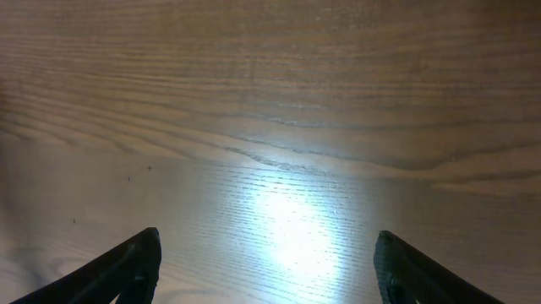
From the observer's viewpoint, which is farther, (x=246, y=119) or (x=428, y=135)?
(x=246, y=119)

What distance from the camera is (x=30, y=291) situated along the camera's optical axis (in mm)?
483

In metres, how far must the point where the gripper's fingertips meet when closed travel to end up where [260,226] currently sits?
0.216

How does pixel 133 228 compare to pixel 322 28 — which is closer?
pixel 322 28

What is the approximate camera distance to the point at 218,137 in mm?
290

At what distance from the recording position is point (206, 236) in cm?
33.2

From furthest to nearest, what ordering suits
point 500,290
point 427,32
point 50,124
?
point 50,124
point 500,290
point 427,32

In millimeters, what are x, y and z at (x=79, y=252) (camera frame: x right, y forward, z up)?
(-287, 413, -154)

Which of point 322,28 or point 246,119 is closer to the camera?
point 322,28

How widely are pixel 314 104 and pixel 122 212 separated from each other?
28.9cm

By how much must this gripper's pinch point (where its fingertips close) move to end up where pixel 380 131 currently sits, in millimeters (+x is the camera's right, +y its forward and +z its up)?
(100, 147, 52)

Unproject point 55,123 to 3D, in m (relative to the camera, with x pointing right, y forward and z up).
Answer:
(-0.278, 0.355, 0.035)

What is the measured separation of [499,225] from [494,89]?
0.386 feet

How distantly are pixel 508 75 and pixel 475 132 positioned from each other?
46mm

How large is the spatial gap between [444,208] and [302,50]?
18.9 centimetres

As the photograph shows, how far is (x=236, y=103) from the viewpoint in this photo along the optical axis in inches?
10.79

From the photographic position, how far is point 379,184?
25.4 cm

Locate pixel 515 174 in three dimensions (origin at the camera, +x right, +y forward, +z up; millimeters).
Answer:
(200, 220, -19)

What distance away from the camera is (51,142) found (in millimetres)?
367

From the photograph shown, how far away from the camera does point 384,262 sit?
89 millimetres

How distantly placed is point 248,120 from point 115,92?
16.5 cm

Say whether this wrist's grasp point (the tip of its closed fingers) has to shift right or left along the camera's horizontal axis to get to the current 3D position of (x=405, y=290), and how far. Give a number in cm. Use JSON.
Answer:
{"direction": "right", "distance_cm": 3.9}

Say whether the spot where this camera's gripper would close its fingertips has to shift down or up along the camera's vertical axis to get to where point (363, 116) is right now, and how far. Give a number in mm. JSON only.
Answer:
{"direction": "up", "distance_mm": 65}

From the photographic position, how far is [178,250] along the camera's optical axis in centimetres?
35.1

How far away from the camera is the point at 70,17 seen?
304mm

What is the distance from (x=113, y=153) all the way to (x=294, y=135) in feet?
0.756

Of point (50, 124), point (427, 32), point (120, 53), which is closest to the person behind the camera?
point (427, 32)
